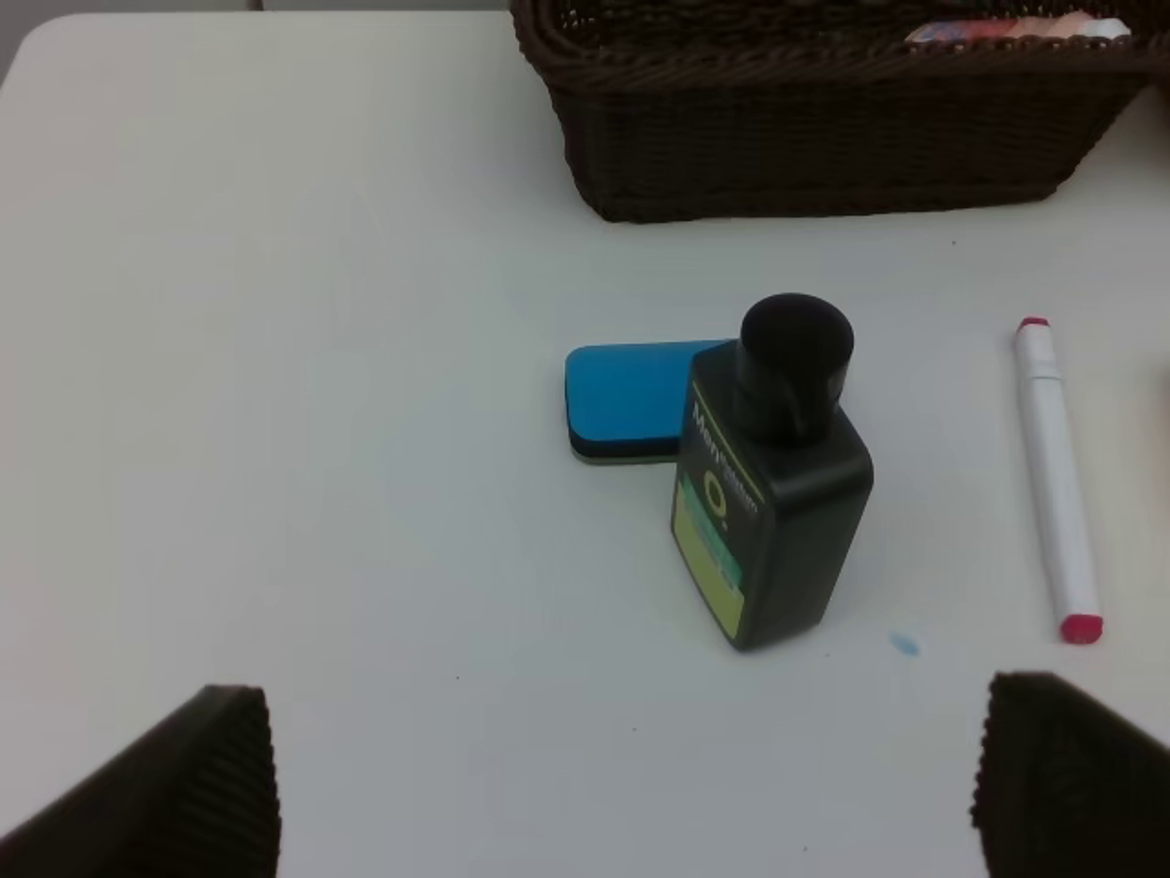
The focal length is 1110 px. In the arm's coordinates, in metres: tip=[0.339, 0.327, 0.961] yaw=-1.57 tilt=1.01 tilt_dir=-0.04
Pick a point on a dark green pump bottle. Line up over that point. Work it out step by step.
Dark green pump bottle: at (774, 480)
Where the gripper would land: below the image
Error right in the image ≈ 0.060 m
Error up in the image ≈ 0.130 m
Image right, in the arm's axes = (cos(yaw), sin(yaw)) = (cos(-1.57), sin(-1.57)) = (0.001, -1.000)
Image up, in the arm's axes = (-sin(yaw), cos(yaw)) = (1.000, 0.001)
Move = error right · image right + error up · image up = 0.060 · (0.001, -1.000) + 0.130 · (1.000, 0.001) = (0.130, -0.060) m
Goal = tip + move = (0.339, 0.327) + (0.130, -0.060) = (0.469, 0.267) m
Distance to move = √(0.130² + (-0.060)²) = 0.143 m
Lined up already (within 0.02 m)? 0.143 ≥ 0.02, so no
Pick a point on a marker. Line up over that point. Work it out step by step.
Marker: at (1042, 383)
Where the gripper would land: below the image
Error right in the image ≈ 0.200 m
Error up in the image ≈ 0.238 m
Image right, in the arm's axes = (cos(yaw), sin(yaw)) = (cos(-1.57), sin(-1.57)) = (0.001, -1.000)
Image up, in the arm's axes = (-sin(yaw), cos(yaw)) = (1.000, 0.001)
Move = error right · image right + error up · image up = 0.200 · (0.001, -1.000) + 0.238 · (1.000, 0.001) = (0.238, -0.200) m
Goal = tip + move = (0.339, 0.327) + (0.238, -0.200) = (0.577, 0.127) m
Distance to move = √(0.238² + (-0.200)²) = 0.311 m
Lined up already (within 0.02 m)? 0.311 ≥ 0.02, so no
